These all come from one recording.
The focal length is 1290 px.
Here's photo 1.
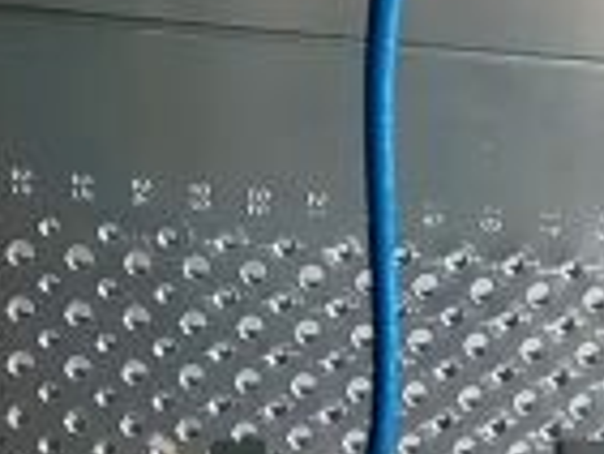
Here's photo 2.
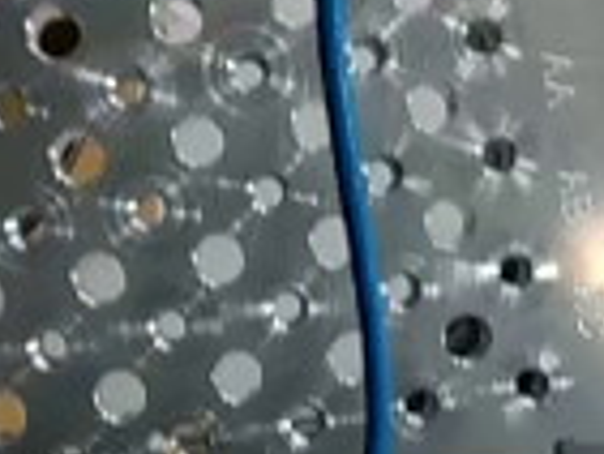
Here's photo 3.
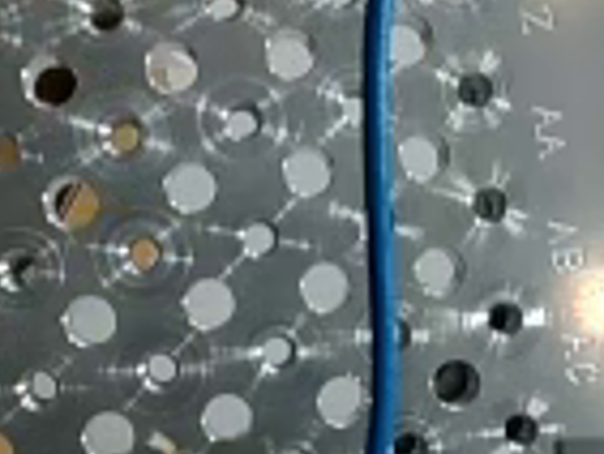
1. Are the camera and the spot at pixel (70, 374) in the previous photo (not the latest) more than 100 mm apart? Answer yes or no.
Yes.
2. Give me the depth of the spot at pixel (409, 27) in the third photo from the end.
426 mm.
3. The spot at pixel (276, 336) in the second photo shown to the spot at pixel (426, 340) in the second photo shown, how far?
26 mm.
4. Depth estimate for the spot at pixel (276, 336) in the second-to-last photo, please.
218 mm.
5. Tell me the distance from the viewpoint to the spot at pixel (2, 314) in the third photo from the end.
456 mm.
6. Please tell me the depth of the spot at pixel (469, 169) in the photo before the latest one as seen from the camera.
220 mm.
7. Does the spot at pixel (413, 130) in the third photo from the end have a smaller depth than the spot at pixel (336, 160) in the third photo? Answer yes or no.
No.
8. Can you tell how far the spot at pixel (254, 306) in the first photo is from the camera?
450 mm.
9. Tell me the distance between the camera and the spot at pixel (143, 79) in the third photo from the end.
436 mm.
